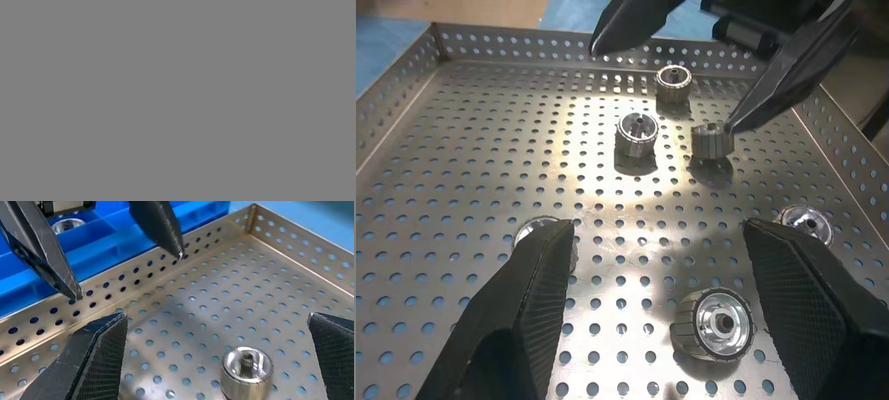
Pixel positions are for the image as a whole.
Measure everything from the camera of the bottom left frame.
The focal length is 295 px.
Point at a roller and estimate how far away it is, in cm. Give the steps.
Pixel: (245, 372)
Endpoints: (221, 374), (271, 379)
Size in the image = √((271 - 221)² + (379 - 374)²) = 50 px
True size ≈ 3.3 cm
Distance from the camera = focal length × true size / size in the image = 295 × 3.3 / 50 = 19.5 cm
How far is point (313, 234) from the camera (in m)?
0.296
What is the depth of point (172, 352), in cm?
23.0
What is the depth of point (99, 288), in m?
0.236
